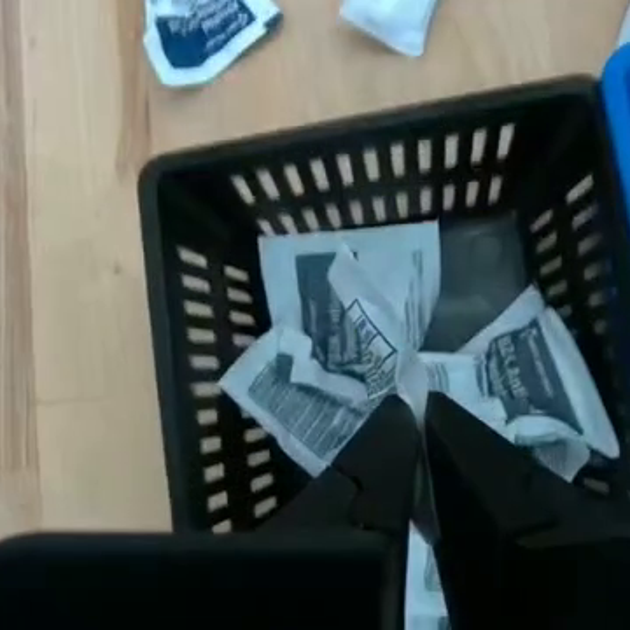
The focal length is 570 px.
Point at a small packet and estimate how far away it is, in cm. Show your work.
Pixel: (200, 32)
Opposite edges: (144, 43), (254, 43)
Apparent size = 254 − 144 = 110 px
Physical size ≈ 3.8 cm
Depth = focal length × physical size / apparent size = 570 × 3.8 / 110 = 19.7 cm
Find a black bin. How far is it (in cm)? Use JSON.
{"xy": [499, 154], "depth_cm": 15.1}
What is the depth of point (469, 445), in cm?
8.0
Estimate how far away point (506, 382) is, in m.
0.15
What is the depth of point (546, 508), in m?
0.06
